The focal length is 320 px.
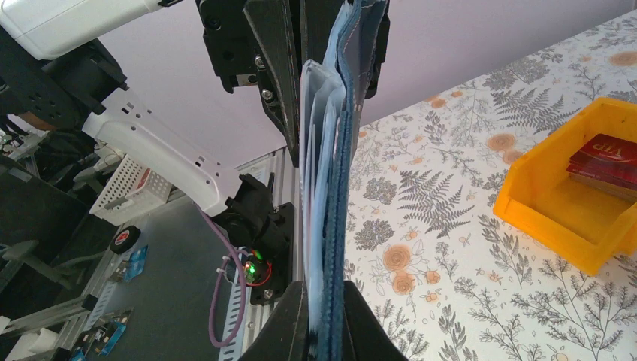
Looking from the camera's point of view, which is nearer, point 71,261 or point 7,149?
point 71,261

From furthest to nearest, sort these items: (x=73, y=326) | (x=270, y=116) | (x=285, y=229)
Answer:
(x=73, y=326) > (x=285, y=229) > (x=270, y=116)

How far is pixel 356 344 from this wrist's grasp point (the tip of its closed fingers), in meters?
0.037

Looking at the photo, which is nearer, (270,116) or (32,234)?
(270,116)

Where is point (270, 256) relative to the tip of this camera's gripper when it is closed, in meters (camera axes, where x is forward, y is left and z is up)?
(0.432, 0.083, -0.085)

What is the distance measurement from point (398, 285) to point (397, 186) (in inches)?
7.06

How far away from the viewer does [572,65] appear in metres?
0.550

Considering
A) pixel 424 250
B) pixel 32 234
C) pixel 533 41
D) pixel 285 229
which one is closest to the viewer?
pixel 424 250

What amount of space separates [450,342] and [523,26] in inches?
23.92

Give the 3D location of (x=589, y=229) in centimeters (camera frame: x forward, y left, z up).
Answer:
(36.2, -30.6, -5.3)

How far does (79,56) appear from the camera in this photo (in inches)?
13.86

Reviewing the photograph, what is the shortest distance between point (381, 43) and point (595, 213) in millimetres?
357

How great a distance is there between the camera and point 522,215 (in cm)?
36.9

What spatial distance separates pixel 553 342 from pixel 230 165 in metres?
0.721

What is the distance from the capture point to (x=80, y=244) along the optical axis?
1.826 m

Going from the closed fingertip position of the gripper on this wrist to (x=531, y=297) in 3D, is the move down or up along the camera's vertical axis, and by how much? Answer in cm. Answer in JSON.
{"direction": "down", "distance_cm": 8.9}

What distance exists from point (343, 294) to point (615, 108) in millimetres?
455

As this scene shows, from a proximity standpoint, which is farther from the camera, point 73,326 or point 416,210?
point 73,326

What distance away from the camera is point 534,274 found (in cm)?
35.8

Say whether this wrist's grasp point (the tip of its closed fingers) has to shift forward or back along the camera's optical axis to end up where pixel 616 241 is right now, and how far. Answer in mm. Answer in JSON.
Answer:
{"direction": "forward", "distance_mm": 195}

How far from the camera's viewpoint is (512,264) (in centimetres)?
37.6

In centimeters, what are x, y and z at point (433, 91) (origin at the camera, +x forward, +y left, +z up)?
(70.5, -24.8, 20.1)

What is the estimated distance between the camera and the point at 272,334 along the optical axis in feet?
0.204

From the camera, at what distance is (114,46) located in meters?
0.623

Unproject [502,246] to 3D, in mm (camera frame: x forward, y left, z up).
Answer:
(395, -226, -78)

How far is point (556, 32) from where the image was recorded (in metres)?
0.631

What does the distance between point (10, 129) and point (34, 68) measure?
11.779 feet
